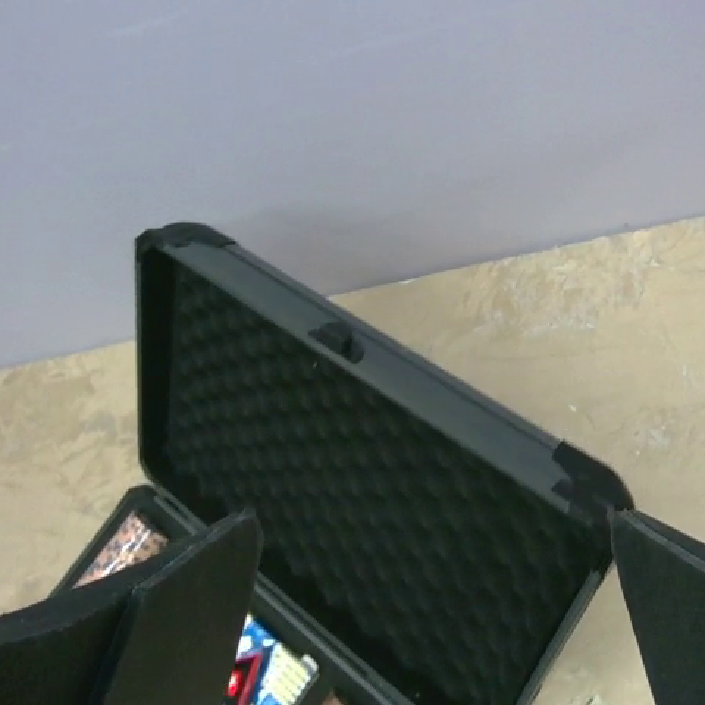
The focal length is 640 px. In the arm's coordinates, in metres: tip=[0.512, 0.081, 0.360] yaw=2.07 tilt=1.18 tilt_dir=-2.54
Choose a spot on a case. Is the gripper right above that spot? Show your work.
Case: at (436, 510)
Spot straight below the gripper: (533, 592)
Gap right in the picture ≈ -0.051 m
Gap up in the picture ≈ 0.044 m
Picture right, in the arm's axes = (cos(yaw), sin(yaw)) = (cos(2.07), sin(2.07)) = (-0.479, 0.878)
Picture up, in the arm's axes = (-sin(yaw), cos(yaw)) = (-0.878, -0.479)
Move = gap right × picture right + gap up × picture up = -0.051 × (-0.479, 0.878) + 0.044 × (-0.878, -0.479) = (-0.014, -0.066) m
New position = tip + move = (0.512, 0.081) + (-0.014, -0.066) = (0.498, 0.015) m
Length of the move = √((-0.014)² + (-0.066)²) = 0.067 m
Lined up (within 0.02 m)? 0.067 ≥ 0.02, so no
